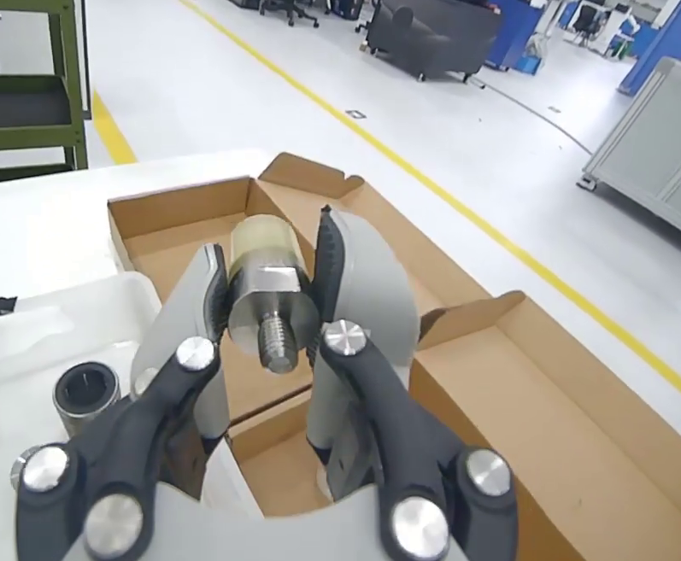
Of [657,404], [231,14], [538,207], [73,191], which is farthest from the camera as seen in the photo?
[231,14]

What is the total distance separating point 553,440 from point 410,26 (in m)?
3.522

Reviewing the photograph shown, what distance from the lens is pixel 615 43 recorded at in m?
5.146

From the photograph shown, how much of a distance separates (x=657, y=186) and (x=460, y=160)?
1040 millimetres

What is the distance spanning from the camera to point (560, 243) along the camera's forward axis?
206.3 cm

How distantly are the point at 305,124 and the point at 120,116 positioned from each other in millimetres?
960

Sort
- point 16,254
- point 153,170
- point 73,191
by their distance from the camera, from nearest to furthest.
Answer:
point 16,254, point 73,191, point 153,170

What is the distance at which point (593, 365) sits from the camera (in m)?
0.547

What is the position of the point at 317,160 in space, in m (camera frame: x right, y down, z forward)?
(-0.127, -0.599, 1.978)

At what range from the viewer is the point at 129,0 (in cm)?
293.7

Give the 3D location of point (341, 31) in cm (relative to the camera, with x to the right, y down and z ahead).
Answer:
(0.1, -249.9, 387.8)

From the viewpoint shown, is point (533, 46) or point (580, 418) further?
point (533, 46)

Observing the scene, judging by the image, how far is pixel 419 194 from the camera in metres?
2.012

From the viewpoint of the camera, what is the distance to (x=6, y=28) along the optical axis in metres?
1.266

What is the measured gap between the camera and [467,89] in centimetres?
345.9

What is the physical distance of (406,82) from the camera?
3174 millimetres

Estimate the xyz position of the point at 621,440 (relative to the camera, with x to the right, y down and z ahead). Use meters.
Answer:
(0.322, 0.183, 0.513)

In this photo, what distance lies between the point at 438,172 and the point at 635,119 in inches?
42.84

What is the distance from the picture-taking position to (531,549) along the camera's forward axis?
0.391m

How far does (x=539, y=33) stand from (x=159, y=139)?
13.809ft

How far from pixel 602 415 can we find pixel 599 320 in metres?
1.394

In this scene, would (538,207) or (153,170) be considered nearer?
(153,170)
